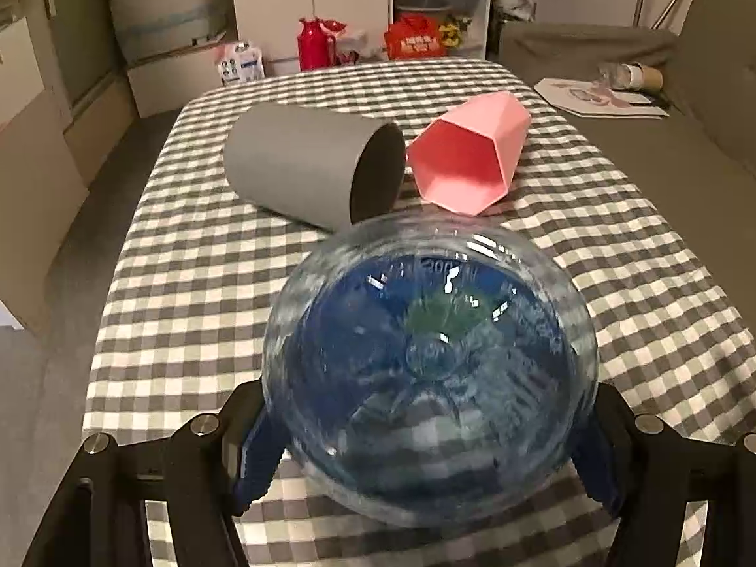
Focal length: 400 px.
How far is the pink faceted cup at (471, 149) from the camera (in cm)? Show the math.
Physical span ≈ 6.3 cm
Opposite edges: (446, 112), (503, 197)
Apparent span = sqrt((503 - 446)^2 + (197 - 112)^2) = 102 px
Depth = focal length * physical span / apparent span = 400 * 6.3 / 102 = 24.7 cm
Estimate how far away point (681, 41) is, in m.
0.877
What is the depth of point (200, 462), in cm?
6.1
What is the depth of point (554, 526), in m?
0.129
